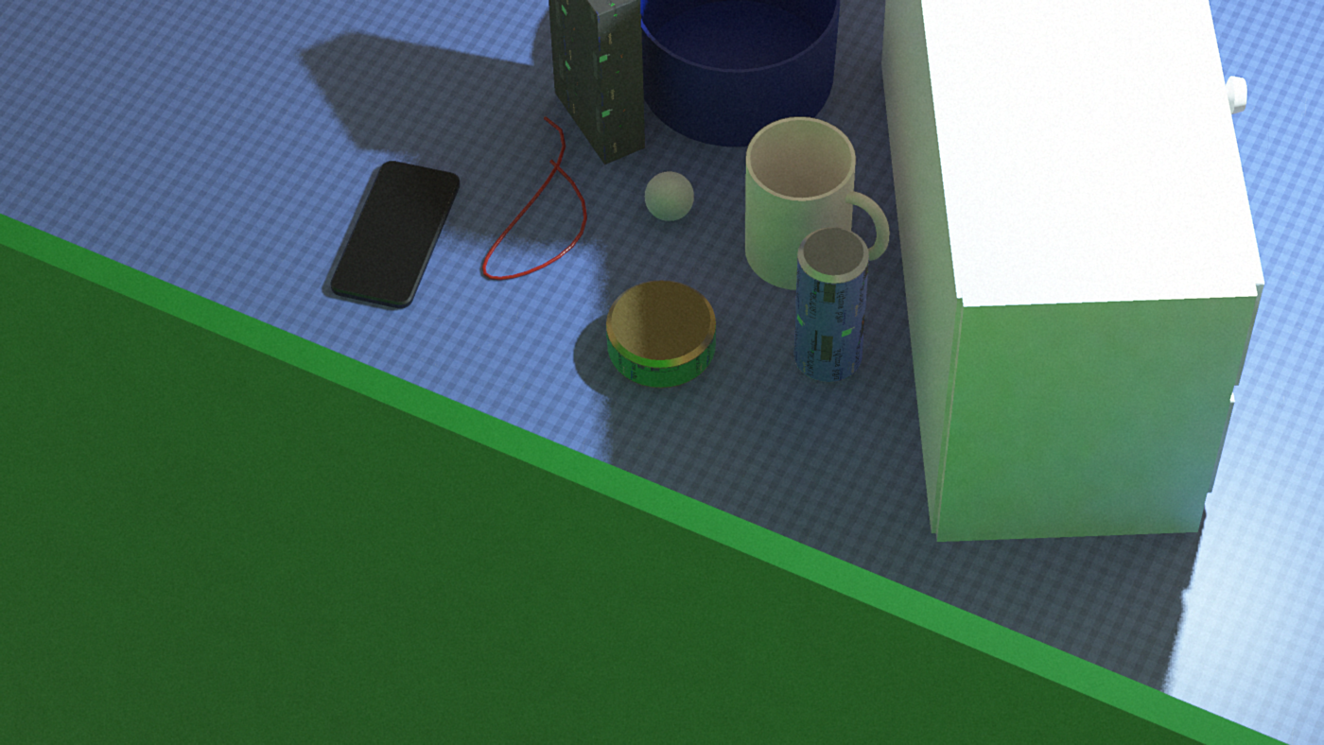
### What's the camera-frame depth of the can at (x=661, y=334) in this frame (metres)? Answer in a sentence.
The can at (x=661, y=334) is at a depth of 2.22 m.

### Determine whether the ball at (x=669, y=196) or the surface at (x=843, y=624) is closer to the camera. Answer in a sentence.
In this photo, of the ball at (x=669, y=196) and the surface at (x=843, y=624), the one closer to the camera is the surface at (x=843, y=624).

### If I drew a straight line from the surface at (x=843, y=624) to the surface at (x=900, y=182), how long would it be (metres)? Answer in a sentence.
The vector from the surface at (x=843, y=624) to the surface at (x=900, y=182) has a length of 0.71 m.

